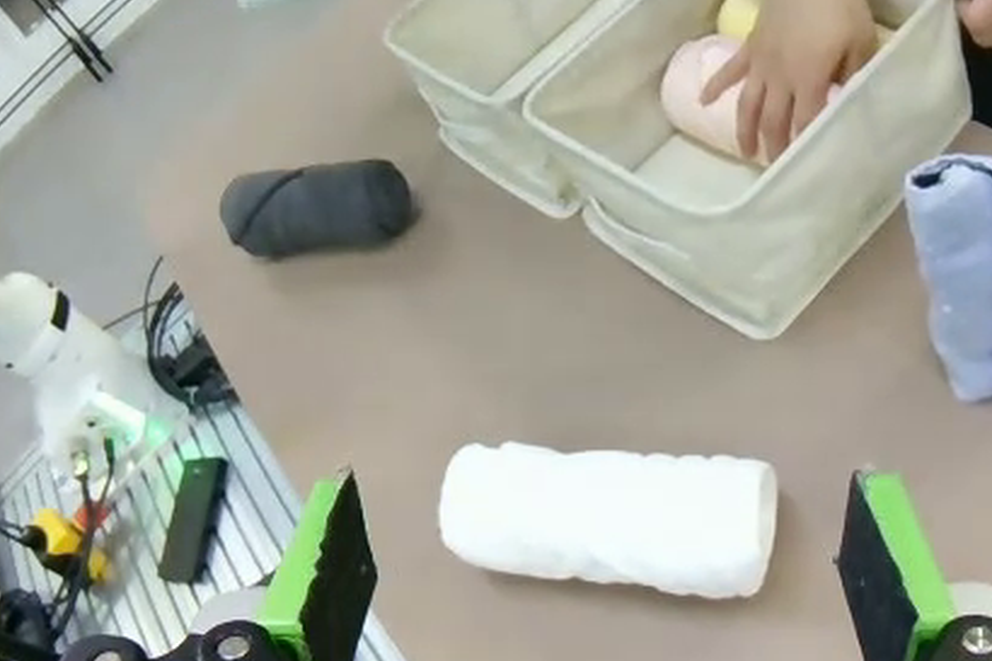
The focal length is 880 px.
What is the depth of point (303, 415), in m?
0.734
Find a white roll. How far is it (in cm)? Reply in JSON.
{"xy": [678, 526], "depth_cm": 47.4}
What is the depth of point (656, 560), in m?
0.477
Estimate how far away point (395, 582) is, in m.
0.606
